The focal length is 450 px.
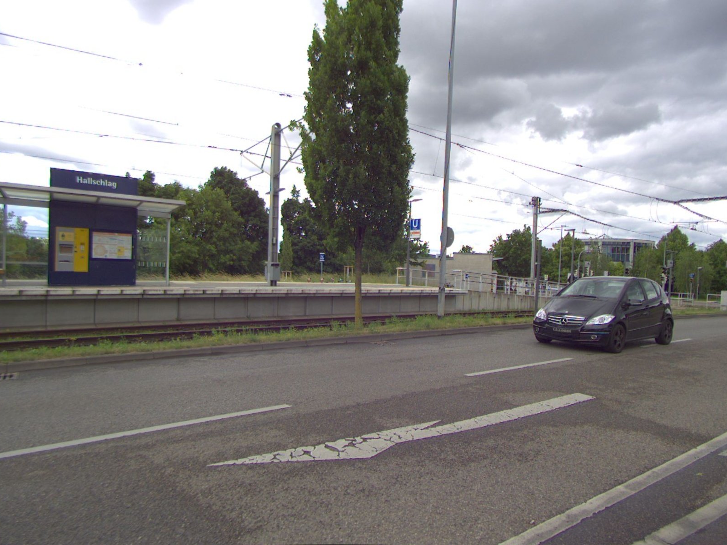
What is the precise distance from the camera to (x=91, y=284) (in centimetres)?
1243

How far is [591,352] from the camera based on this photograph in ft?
30.8

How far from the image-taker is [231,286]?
14.6m

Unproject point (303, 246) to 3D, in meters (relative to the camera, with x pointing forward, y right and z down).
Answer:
(46.66, -6.36, -2.58)

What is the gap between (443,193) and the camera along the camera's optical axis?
1348cm

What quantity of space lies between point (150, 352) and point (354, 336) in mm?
4320

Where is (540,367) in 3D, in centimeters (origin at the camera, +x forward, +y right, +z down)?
(746, 287, 149)

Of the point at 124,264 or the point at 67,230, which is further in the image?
the point at 124,264

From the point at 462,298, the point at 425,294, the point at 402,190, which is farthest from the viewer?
the point at 462,298

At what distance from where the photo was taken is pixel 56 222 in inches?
535

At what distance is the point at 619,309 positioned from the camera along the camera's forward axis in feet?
32.7

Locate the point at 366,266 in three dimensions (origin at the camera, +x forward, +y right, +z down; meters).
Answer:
(46.59, 0.24, -0.61)

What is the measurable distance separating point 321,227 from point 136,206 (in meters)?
7.44

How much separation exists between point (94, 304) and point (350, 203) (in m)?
8.12

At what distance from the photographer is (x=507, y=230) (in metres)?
50.3

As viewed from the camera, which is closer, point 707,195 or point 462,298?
point 462,298

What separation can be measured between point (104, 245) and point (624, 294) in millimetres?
15056

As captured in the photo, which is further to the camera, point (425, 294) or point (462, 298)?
point (462, 298)

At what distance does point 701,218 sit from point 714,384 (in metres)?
30.4

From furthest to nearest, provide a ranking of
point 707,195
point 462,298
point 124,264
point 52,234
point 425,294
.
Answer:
point 707,195 > point 462,298 > point 425,294 > point 124,264 > point 52,234

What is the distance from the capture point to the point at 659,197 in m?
31.4

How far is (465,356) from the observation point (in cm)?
815

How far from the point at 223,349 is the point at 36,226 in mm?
9942
